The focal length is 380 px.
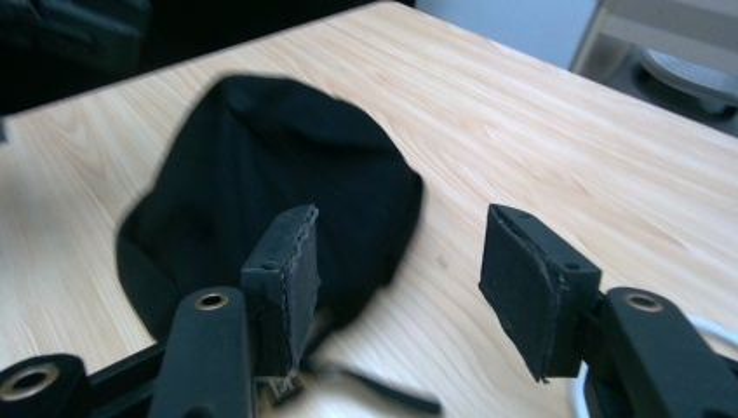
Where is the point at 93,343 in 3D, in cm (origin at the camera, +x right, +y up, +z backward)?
(-15.5, -7.6, -21.2)

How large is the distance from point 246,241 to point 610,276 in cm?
23.4

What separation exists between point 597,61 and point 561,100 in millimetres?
1194

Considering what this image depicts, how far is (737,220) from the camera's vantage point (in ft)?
0.955

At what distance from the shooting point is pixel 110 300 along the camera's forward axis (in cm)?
23.1

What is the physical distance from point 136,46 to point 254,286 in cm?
19.2

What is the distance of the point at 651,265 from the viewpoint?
0.259 meters

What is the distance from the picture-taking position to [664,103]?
1.427m

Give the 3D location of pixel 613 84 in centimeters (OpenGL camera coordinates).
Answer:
(99.4, 50.3, -152.2)

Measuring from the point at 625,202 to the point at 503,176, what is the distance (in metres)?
0.096

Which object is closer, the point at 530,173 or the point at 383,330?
the point at 383,330

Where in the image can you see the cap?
(277, 164)

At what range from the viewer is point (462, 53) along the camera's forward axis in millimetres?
473

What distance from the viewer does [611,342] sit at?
6.1 cm

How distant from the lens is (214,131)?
0.235 m

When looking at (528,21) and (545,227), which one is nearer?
(545,227)

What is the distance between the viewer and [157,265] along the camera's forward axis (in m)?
0.218

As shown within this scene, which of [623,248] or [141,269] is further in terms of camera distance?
[623,248]
